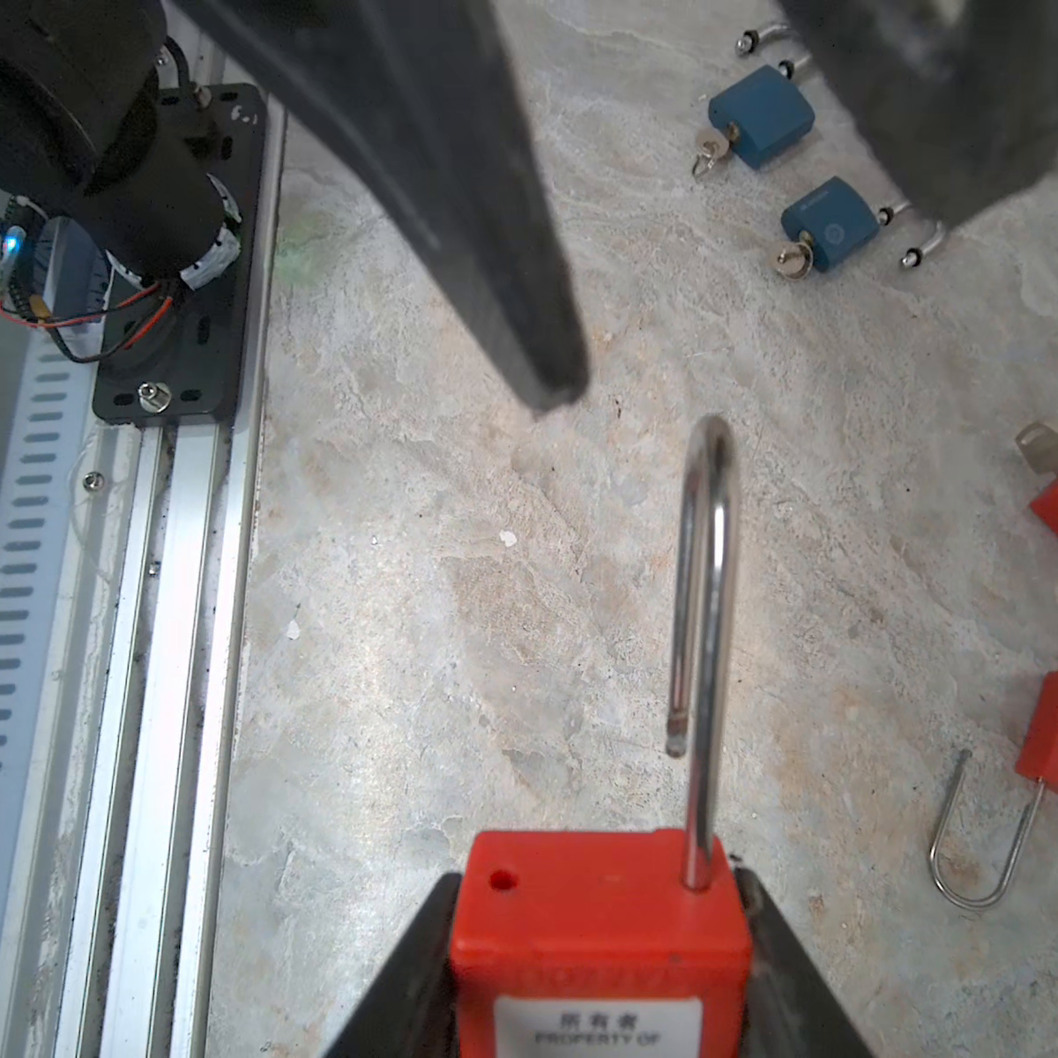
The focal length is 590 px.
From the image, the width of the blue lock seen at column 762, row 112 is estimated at 4.5 centimetres.
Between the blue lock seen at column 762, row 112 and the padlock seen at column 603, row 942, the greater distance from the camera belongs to the blue lock.
